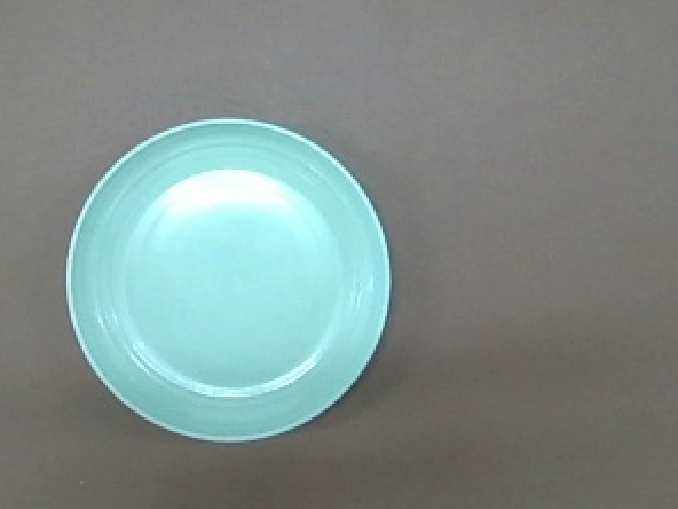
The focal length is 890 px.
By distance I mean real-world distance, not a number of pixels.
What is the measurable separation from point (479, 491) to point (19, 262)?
33.0cm

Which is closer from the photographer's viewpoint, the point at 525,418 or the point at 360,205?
the point at 360,205

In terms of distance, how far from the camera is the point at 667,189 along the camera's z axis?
57.6 centimetres

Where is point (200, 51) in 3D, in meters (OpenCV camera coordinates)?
(-0.089, -0.130, 0.558)

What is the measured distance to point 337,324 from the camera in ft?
1.840

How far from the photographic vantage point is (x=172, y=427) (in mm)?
548

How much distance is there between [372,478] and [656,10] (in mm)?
349

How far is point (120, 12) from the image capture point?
554mm

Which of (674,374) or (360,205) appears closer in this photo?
(360,205)

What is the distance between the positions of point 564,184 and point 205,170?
22.9cm

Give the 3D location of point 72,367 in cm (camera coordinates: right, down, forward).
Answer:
(-17.2, 7.3, 56.5)

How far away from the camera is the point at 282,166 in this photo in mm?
554

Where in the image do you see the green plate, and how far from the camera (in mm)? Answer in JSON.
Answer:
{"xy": [227, 280], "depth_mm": 561}

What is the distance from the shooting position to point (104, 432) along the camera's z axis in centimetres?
56.9

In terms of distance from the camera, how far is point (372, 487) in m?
0.578

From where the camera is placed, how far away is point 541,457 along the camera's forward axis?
22.93 inches

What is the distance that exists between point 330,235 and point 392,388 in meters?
0.107
